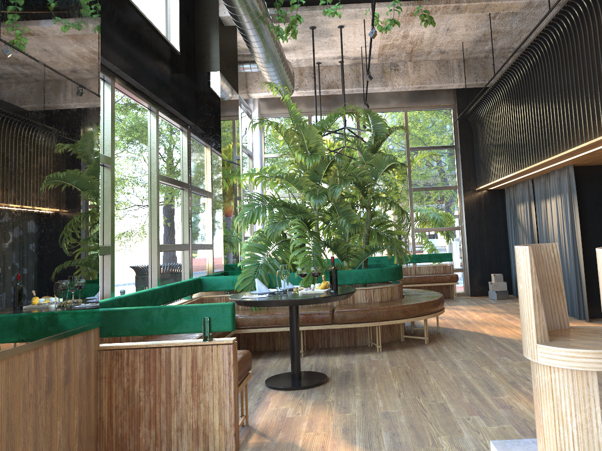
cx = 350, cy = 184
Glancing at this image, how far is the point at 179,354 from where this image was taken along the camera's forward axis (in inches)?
119

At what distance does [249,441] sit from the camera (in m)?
3.15

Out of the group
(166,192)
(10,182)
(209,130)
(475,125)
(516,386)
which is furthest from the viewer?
(475,125)

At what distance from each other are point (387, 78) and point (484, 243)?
12.0 ft

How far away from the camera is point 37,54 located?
257 cm

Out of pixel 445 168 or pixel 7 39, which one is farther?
pixel 445 168

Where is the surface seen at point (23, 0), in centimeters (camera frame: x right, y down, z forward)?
(-155, -87, 247)

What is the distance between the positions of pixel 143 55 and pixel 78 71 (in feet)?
6.03

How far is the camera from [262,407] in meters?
3.80

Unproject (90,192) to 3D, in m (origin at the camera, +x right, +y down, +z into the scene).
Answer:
(-1.51, 0.05, 3.03)

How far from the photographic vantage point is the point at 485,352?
5223 mm

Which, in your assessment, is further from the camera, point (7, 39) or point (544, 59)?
point (544, 59)

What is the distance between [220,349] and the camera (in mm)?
3013

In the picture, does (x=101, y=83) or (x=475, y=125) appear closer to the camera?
(x=101, y=83)

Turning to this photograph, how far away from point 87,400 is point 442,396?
2.36 m

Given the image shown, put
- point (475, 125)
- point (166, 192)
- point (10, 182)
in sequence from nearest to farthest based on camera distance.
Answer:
point (10, 182) → point (166, 192) → point (475, 125)

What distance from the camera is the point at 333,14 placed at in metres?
5.61

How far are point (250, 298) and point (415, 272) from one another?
619 cm

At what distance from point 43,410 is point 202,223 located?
3.66 m

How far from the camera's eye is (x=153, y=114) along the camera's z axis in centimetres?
517

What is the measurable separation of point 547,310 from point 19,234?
245 centimetres

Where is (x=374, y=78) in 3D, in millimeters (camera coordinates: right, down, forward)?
(433, -1966, 9724)

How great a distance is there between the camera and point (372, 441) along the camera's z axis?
3.06 meters
